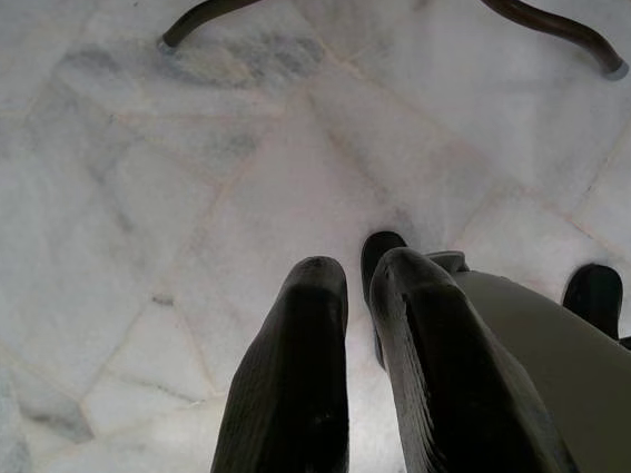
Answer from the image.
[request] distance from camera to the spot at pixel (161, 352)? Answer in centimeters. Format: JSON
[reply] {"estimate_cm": 67.3}
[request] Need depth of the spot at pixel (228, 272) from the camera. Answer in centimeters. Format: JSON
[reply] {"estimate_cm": 66.1}
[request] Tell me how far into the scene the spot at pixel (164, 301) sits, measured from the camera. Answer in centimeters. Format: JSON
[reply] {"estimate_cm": 67.2}
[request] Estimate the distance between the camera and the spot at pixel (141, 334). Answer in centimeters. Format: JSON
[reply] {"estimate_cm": 67.6}
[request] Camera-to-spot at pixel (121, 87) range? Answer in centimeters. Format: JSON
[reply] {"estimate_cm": 68.2}
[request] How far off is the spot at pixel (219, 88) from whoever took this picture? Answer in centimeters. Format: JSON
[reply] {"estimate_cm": 66.3}
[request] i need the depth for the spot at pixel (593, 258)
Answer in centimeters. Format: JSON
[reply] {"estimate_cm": 62.1}
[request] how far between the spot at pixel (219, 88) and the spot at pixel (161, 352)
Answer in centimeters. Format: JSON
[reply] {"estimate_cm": 39.6}
